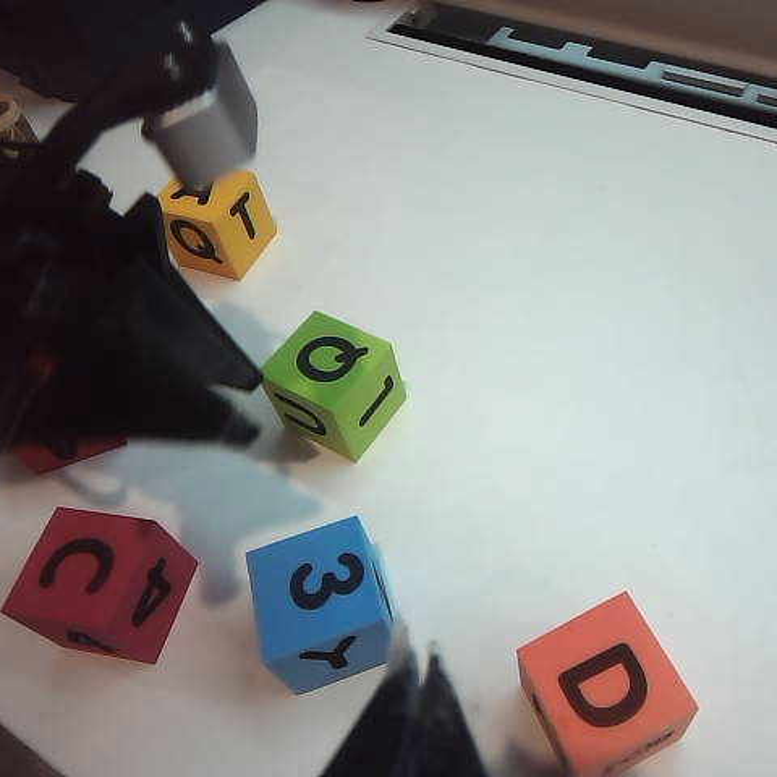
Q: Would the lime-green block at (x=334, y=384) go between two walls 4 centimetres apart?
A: no
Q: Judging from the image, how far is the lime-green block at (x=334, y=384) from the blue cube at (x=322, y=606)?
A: 11.4 centimetres
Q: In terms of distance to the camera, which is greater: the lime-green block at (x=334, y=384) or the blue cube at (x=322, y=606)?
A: the lime-green block
